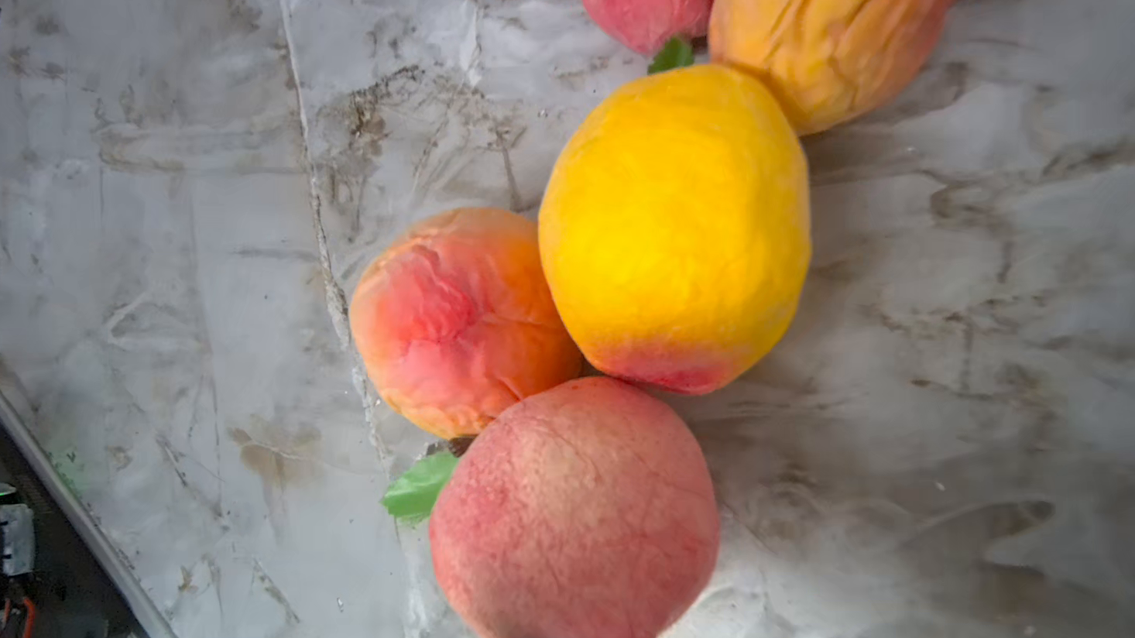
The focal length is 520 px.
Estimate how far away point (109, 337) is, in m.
0.281
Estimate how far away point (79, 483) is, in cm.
28.4
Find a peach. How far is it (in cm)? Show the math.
Pixel: (577, 513)
Edges: (475, 630), (683, 422)
Size in pixels = √((683 − 475)² + (630 − 422)²) = 294 px
Physical size ≈ 6.6 cm
Depth = focal length × physical size ÷ size in pixels = 520 × 6.6 ÷ 294 = 11.7 cm
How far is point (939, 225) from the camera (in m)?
0.150
